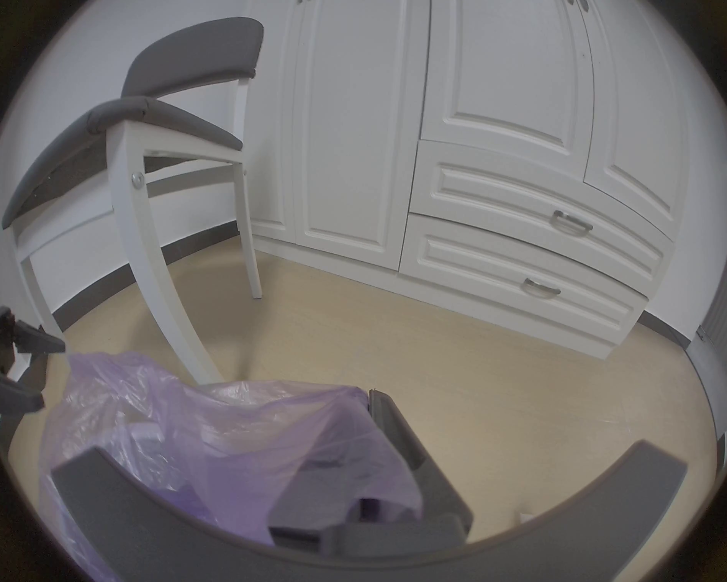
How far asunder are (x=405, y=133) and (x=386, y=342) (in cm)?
50.5

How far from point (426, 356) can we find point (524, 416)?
253 mm

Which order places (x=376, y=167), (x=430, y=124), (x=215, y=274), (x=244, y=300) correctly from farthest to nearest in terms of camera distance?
(x=215, y=274), (x=244, y=300), (x=376, y=167), (x=430, y=124)

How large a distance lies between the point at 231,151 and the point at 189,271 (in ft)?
2.099

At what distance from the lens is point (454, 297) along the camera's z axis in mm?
557

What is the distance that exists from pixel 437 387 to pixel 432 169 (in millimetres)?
480

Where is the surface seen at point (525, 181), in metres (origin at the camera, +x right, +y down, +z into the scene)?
(0.353, -0.238, 0.323)

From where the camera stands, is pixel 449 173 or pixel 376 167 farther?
pixel 376 167

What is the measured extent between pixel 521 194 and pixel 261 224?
884 mm

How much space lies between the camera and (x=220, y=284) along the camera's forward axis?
2.011 ft

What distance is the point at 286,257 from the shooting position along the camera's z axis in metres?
0.791

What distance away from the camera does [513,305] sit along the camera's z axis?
1.540 ft

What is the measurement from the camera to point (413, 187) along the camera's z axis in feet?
1.475

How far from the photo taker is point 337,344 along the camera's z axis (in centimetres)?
44.7

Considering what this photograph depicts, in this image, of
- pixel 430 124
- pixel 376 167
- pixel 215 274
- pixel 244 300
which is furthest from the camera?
pixel 215 274

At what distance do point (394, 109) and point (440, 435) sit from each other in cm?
69.1

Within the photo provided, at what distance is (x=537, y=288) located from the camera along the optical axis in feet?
1.364

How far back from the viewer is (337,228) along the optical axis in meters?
0.611

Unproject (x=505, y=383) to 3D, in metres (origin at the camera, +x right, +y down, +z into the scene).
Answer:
(0.318, 0.208, 0.363)

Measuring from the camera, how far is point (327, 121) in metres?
0.449

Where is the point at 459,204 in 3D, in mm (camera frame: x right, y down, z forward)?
(225, -204, 418)

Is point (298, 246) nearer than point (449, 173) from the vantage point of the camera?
No

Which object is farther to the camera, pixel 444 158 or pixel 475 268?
pixel 475 268
